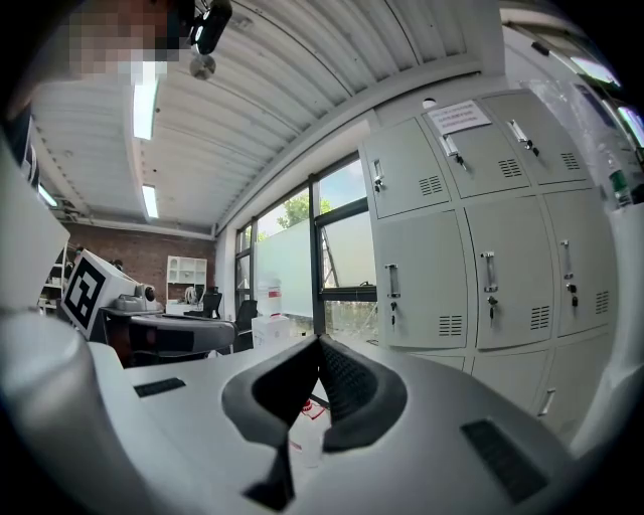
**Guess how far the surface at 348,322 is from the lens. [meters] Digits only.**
1.44

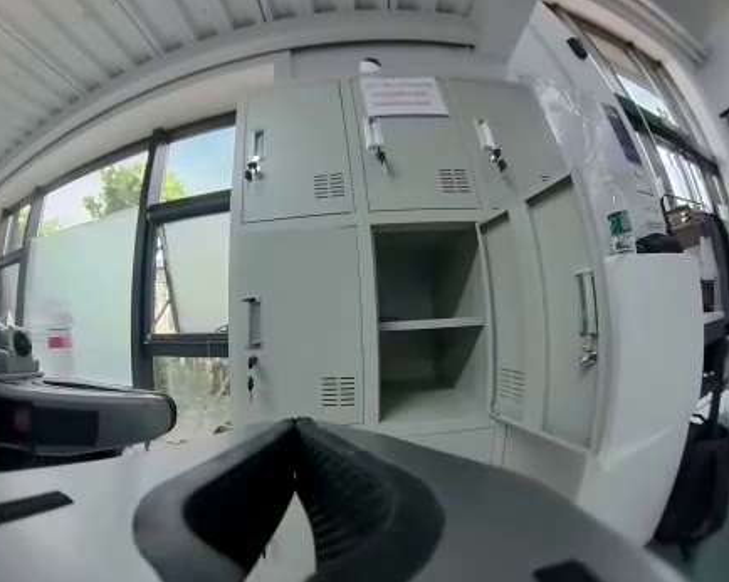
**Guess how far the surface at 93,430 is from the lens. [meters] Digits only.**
0.07

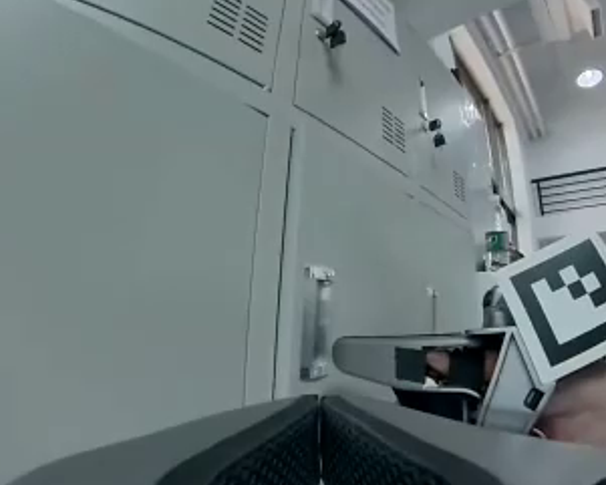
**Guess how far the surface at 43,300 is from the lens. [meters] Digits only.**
0.15

